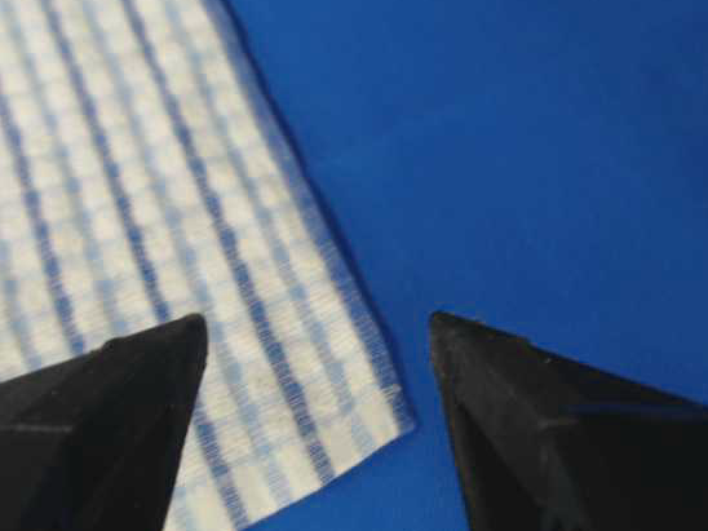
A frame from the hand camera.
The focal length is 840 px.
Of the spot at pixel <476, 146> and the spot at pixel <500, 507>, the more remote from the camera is the spot at pixel <476, 146>.
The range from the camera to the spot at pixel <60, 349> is 24.4 cm.
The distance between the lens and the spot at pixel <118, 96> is 28.1 cm.
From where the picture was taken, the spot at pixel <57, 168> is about 26.9 cm away.
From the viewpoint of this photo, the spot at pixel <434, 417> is 23.6 cm away.
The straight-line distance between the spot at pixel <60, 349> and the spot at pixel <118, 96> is 9.0 cm.
